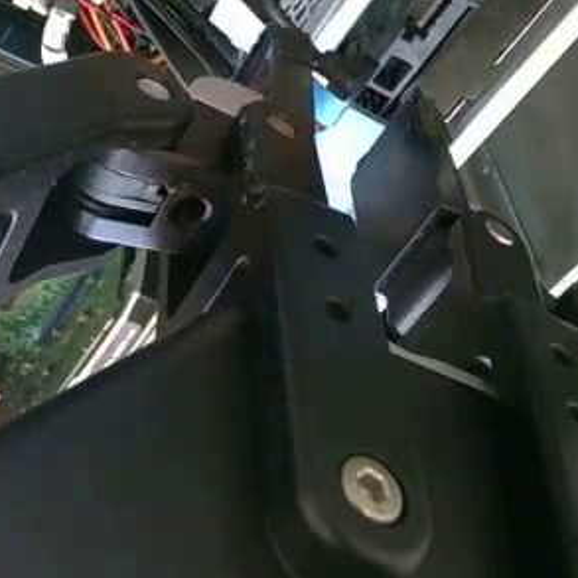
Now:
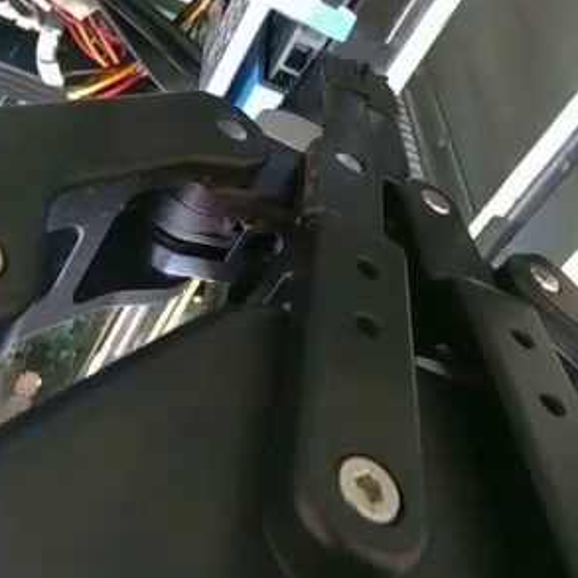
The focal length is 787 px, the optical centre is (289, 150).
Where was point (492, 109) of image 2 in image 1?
[553, 139]
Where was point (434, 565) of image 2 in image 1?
on the gripper
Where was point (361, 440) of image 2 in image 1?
on the gripper
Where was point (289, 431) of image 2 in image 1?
on the gripper
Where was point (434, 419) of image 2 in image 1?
on the gripper
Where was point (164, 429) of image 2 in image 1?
on the gripper
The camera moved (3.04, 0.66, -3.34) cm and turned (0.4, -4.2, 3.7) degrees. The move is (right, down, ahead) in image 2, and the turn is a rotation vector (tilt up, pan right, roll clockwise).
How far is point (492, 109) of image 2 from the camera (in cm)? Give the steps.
In image 1: (553, 139)
Lens distortion: small
With the camera's turn undone = (553, 139) rotated by (-0.4, 4.2, -3.7) degrees = (618, 125)
Shift in x = 618 − 492 = 126 px
Pixels from centre = 618 − 289 = 329 px
Depth = (focal length × move right − pixels from centre × move ahead) ÷ shift = (787 × 3.04 − 329 × (-3.34)) ÷ 126 = (2392.48 − (-1098.86)) ÷ 126 = 3491.34 ÷ 126 = 27.7 cm
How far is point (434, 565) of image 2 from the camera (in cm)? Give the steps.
In image 1: it moves with the camera, so can't triangulate
Depth ≈ 6.6 cm
